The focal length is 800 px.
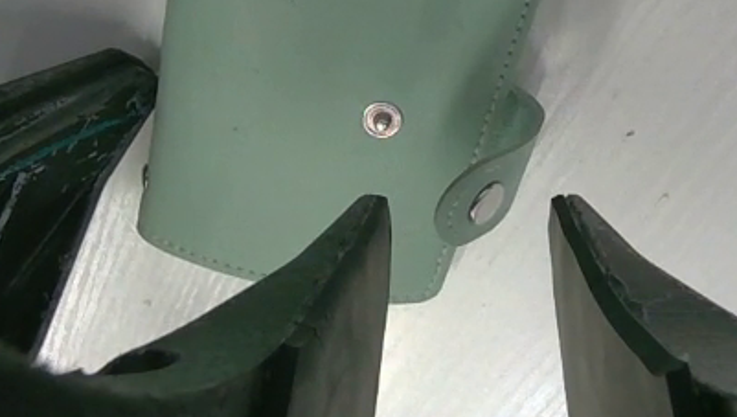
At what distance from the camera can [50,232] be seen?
19.5 cm

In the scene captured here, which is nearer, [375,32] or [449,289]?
[375,32]

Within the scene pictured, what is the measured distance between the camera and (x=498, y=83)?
0.172 meters

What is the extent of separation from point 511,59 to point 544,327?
8.9cm

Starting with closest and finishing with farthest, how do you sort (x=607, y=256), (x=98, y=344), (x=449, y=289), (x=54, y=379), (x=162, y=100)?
(x=54, y=379), (x=607, y=256), (x=162, y=100), (x=449, y=289), (x=98, y=344)

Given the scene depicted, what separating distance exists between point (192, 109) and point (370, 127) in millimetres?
41

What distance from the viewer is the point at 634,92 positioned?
18.3cm

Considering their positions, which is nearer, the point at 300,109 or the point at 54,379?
the point at 54,379

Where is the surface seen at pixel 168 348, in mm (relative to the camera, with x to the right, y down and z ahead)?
(-19, 13, 84)

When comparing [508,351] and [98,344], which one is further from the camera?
[98,344]

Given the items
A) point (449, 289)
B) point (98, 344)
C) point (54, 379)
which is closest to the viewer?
point (54, 379)

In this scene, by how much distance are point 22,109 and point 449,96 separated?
8.9 cm

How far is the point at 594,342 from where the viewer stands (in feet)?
0.302

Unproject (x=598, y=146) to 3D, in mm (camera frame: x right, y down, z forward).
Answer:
(57, -15, 192)

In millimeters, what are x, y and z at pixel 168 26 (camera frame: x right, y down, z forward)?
(-44, -41, 182)

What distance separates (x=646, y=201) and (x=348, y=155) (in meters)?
0.077

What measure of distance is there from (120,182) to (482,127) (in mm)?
101

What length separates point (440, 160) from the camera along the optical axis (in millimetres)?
184

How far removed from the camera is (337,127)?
0.598 feet

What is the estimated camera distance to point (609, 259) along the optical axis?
0.343 feet

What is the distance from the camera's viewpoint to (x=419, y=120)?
7.02 inches

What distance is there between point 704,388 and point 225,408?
0.035m

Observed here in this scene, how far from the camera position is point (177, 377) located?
0.072 meters
